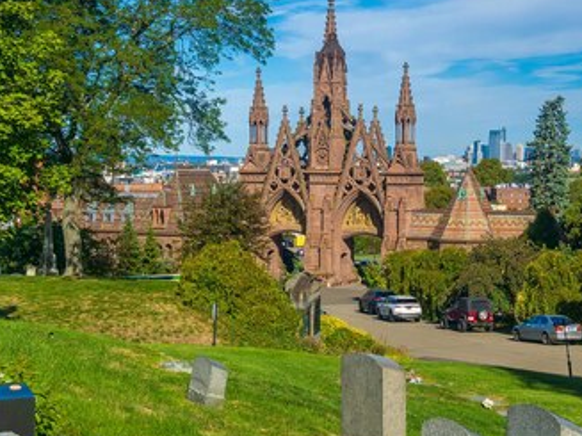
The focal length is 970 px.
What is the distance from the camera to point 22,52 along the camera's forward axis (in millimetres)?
23559

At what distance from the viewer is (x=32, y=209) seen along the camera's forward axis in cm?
2648

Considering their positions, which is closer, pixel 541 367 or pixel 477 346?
pixel 541 367

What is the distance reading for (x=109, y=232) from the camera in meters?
66.7

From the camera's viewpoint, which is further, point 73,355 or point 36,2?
point 36,2

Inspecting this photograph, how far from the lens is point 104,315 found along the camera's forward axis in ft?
81.3

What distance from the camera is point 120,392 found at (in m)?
11.8

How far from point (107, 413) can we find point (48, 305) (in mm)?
15736

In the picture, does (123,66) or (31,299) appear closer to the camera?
(31,299)

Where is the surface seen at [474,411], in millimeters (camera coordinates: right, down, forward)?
(3012, 3192, 15921)

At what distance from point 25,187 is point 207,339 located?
22.3 feet

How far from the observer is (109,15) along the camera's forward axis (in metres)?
32.6

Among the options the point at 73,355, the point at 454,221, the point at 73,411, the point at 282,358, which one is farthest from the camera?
the point at 454,221

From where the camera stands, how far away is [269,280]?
26.8 m

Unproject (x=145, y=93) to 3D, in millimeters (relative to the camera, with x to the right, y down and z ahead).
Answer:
(-4807, -4143, 32811)

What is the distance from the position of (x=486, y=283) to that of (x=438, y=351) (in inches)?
402

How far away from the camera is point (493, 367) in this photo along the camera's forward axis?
25092 mm

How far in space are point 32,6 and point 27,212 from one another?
17.3ft

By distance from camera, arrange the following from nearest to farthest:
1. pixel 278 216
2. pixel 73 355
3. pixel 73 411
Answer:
1. pixel 73 411
2. pixel 73 355
3. pixel 278 216

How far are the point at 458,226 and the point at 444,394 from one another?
37.1 meters

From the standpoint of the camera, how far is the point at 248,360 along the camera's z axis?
19206mm

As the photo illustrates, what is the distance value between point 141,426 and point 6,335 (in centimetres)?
481

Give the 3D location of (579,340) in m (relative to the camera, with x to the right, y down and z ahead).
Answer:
(10.14, 4.35, 33.64)
